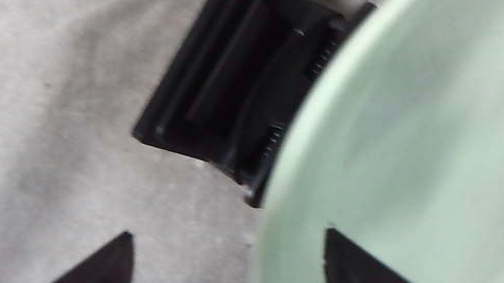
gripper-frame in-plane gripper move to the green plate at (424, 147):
0.07 meters to the right and 0.01 meters up
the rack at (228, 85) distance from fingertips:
0.15 meters
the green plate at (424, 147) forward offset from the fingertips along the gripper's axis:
0.04 meters
